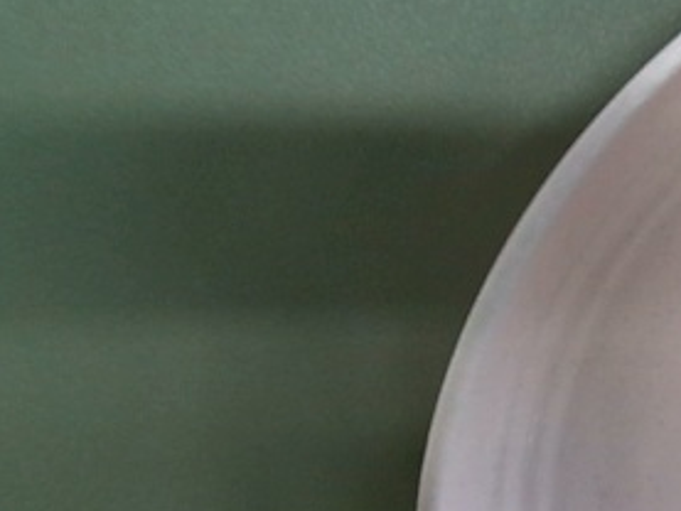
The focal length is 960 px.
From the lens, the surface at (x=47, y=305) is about 15.5cm away.
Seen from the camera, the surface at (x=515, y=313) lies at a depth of 12.6cm.
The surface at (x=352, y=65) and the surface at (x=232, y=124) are 2.0cm apart.
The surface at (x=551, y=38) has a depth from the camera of 13.8cm.
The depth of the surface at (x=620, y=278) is 13.8cm.
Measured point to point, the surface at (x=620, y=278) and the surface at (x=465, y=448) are 3.4cm apart.
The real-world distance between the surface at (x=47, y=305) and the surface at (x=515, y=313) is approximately 7.3cm.
